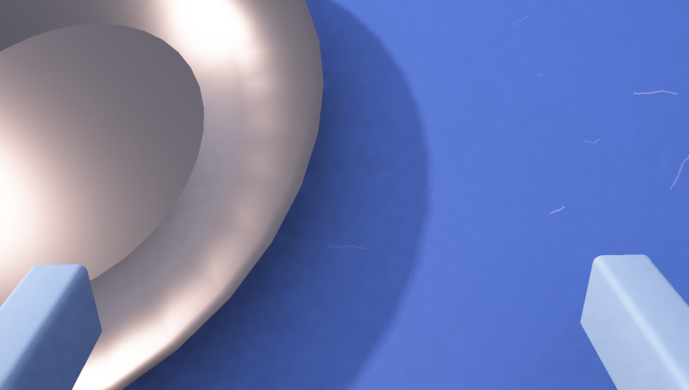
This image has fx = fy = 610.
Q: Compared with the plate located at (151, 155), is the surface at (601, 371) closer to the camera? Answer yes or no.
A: Yes
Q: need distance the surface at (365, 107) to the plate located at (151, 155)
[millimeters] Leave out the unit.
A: 60
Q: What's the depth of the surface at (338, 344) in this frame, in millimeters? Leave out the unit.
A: 137
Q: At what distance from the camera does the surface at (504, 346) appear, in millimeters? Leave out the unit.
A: 132
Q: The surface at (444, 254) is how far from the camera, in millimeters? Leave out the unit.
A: 144
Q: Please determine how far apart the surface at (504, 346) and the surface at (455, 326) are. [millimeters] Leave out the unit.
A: 11
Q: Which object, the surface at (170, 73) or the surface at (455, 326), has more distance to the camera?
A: surface at (170, 73)
